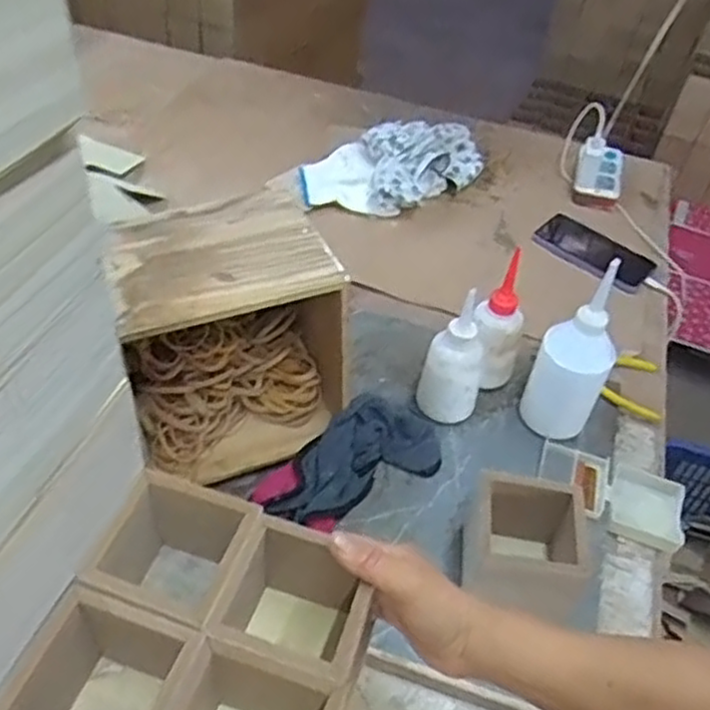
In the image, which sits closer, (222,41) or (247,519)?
(247,519)

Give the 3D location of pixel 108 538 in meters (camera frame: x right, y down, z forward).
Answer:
(-0.159, 0.119, 0.470)

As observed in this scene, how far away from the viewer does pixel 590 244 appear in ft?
3.420

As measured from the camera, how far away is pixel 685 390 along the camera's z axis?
1.789 metres

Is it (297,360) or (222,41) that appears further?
(222,41)

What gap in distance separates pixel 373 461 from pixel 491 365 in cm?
17.4

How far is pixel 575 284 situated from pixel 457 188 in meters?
0.225

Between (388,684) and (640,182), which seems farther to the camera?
(640,182)

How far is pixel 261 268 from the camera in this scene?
0.613 meters

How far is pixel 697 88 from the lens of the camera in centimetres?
183.2

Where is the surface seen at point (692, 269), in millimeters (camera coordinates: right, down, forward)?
(870, -220, 1880)

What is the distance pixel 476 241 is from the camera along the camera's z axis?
1.044 metres

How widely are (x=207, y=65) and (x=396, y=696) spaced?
3.652 ft

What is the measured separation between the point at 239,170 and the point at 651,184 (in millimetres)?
645

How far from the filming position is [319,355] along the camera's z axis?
72.5cm

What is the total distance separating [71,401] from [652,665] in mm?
348

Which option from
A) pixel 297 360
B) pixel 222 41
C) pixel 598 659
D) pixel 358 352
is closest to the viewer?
pixel 598 659

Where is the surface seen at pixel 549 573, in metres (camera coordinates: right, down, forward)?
(0.154, 0.173, 0.577)

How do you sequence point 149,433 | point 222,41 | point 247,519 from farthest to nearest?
point 222,41, point 149,433, point 247,519

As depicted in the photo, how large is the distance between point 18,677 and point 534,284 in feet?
2.659

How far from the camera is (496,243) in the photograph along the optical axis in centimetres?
103.1

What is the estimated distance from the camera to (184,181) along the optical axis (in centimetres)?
104.6

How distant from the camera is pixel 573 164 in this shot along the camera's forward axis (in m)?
1.096
